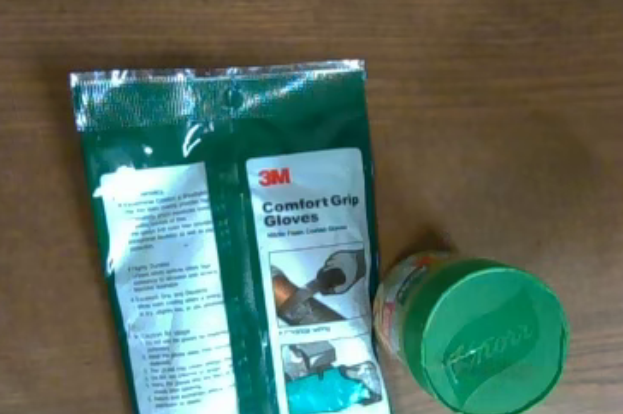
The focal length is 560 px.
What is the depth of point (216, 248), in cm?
27.3
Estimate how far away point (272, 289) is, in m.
0.280
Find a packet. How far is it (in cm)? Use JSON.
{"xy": [228, 149], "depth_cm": 27.2}
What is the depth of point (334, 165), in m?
0.285
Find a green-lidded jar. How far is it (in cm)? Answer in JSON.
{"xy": [471, 322], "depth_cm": 22.5}
